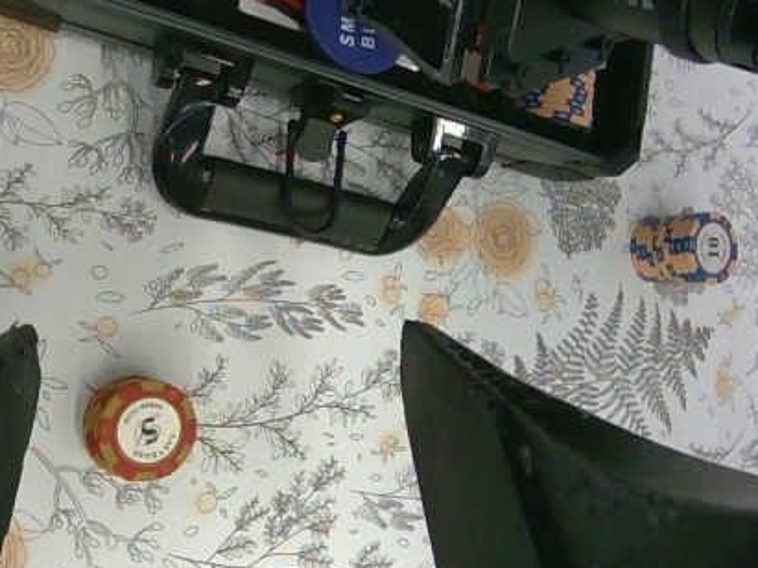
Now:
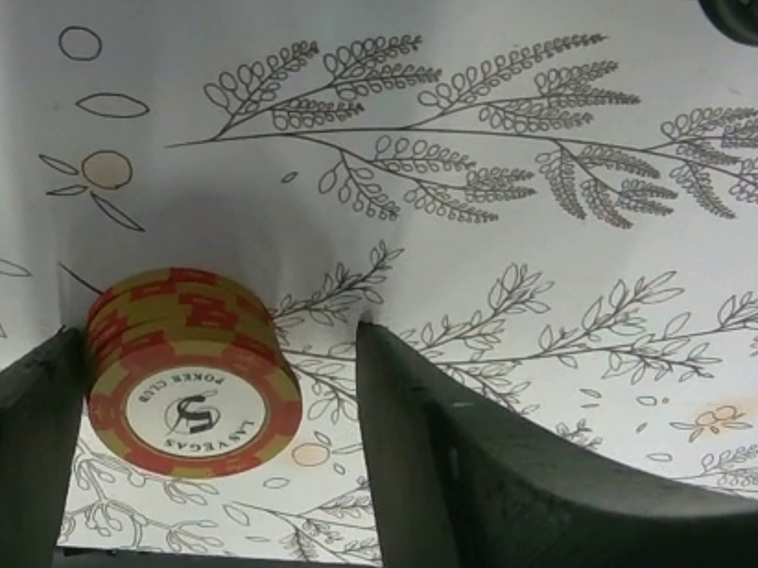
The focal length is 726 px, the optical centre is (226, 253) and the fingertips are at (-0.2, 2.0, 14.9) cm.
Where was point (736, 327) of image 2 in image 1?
[372, 386]
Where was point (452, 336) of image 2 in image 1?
[259, 405]
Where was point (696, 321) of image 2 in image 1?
[355, 385]
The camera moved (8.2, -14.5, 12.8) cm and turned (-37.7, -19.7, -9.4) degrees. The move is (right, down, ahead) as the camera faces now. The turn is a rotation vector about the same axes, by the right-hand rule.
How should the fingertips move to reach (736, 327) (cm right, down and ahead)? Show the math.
In image 1: (372, 386)
Lens distortion: small
With the camera's turn undone = (372, 386) rotated by (37.7, 19.7, 9.4) degrees = (719, -88)
Disparity in y = -88 − 327 = -415 px
Pixels from centre = -88 − 253 = -341 px
Depth = (focal length × move down − pixels from centre × move ahead) ÷ disparity = (726 × (-14.5) − (-341) × 12.8) ÷ (-415) = (-10527 − (-4364.8)) ÷ (-415) = -6162.2 ÷ (-415) = 14.8 cm
Right of the camera ≈ 10.6 cm
Down from the camera ≈ 1.5 cm
From the fingertips = (right, down, depth) − fingertips = (10.6, 1.5, 14.8) − (-0.2, 2.0, 14.9) = (10.8, -0.5, -0.1) cm
Between the fingers? no
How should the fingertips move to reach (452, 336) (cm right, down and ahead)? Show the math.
In image 1: (259, 405)
Lens distortion: small
With the camera's turn undone = (259, 405) rotated by (37.7, 19.7, 9.4) degrees = (563, -81)
Disparity in y = -81 − 336 = -417 px
Pixels from centre = -81 − 253 = -334 px
Depth = (focal length × move down − pixels from centre × move ahead) ÷ disparity = (726 × (-14.5) − (-334) × 12.8) ÷ (-417) = (-10527 − (-4275.2)) ÷ (-417) = -6251.8 ÷ (-417) = 15.0 cm
Right of the camera = (x − centre x) × depth ÷ focal length = (452 − 226) × 15.0 ÷ 726 = 4.7 cm
Down from the camera = (y − centre y) × depth ÷ focal length = (336 − 253) × 15.0 ÷ 726 = 1.7 cm
From the fingertips = (right, down, depth) − fingertips = (4.7, 1.7, 15.0) − (-0.2, 2.0, 14.9) = (4.9, -0.3, 0.1) cm
Between the fingers? maybe
